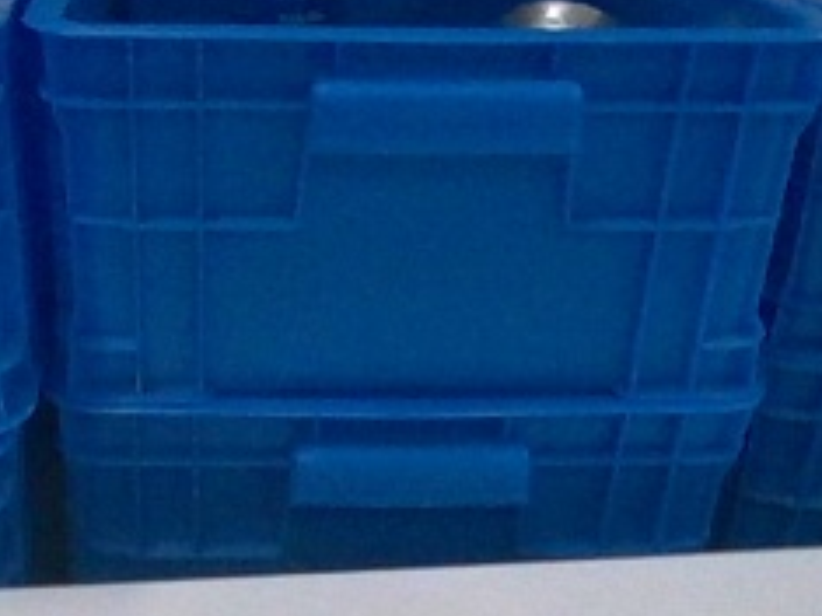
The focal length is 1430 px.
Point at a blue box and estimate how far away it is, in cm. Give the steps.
Position in the image: (417, 197)
Edges: (54, 140), (795, 140)
Span in pixels = 795 - 54 = 741 px
Actual span: about 29.3 cm
Depth = focal length * actual span / span in pixels = 1430 * 29.3 / 741 = 56.5 cm
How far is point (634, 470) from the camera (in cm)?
63.2
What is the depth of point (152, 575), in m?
0.651
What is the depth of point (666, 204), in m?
0.569
